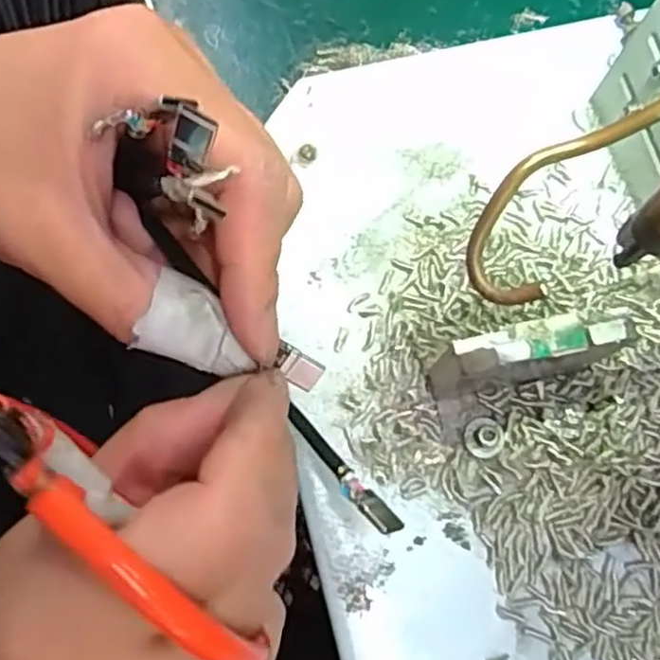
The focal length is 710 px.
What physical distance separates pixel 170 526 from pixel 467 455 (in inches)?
4.49

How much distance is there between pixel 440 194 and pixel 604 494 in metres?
0.110

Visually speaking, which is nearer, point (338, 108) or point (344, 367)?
point (344, 367)

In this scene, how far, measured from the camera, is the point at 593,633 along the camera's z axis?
20.8 cm

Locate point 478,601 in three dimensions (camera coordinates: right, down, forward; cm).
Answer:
(4.4, 8.0, 20.9)

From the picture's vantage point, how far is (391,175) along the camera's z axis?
24.7 centimetres

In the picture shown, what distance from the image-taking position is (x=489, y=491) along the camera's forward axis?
0.216 m

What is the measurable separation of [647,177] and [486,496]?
0.122 m

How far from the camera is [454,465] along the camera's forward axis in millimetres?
218

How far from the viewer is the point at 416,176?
0.247m

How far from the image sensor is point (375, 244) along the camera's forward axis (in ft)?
0.784

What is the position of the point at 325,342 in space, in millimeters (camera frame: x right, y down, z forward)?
(-2, 4, 228)

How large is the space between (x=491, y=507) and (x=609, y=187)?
119mm

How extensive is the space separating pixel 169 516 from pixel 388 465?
100 millimetres

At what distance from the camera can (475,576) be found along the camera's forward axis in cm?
21.1

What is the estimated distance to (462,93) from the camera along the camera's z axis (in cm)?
25.7

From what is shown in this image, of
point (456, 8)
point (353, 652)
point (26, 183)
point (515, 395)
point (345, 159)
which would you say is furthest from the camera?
point (456, 8)

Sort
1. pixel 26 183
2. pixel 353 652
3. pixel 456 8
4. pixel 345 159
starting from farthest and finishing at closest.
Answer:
pixel 456 8
pixel 345 159
pixel 353 652
pixel 26 183

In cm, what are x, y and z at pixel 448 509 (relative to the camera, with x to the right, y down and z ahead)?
(3.6, 5.5, 21.6)

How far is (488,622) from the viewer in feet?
0.681

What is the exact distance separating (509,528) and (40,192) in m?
0.160

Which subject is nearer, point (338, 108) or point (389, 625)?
point (389, 625)
